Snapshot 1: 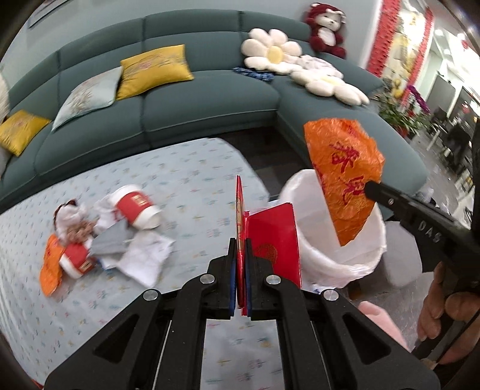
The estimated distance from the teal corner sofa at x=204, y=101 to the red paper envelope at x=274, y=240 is 0.81 metres.
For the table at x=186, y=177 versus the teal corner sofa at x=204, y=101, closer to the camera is the table.
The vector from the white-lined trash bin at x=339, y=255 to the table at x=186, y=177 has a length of 0.45 metres.
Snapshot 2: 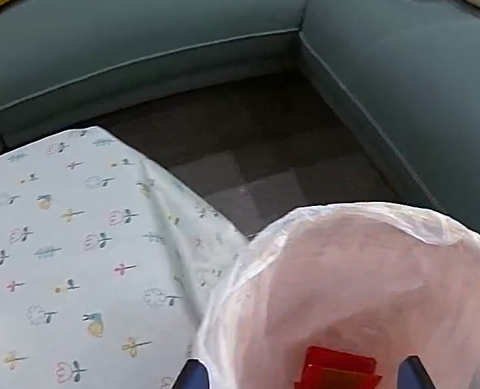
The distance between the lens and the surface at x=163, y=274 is 0.31 metres.
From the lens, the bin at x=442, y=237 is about 0.31 metres away.
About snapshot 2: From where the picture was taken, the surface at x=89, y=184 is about 0.37 metres away.
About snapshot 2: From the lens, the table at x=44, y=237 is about 0.33 metres away.
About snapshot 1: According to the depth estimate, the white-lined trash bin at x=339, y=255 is 0.45 metres from the camera.
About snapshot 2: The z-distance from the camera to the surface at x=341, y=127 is 1.11 metres.
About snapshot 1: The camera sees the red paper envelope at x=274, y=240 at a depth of 0.12 metres.
